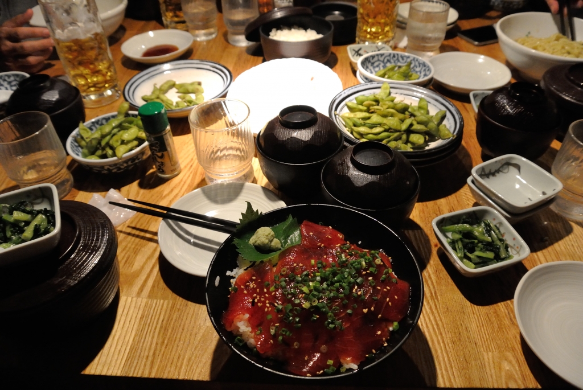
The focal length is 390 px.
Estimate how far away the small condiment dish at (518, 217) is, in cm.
45.7
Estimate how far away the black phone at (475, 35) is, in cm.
87.8
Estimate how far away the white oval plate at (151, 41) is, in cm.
88.5
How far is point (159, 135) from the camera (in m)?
0.534
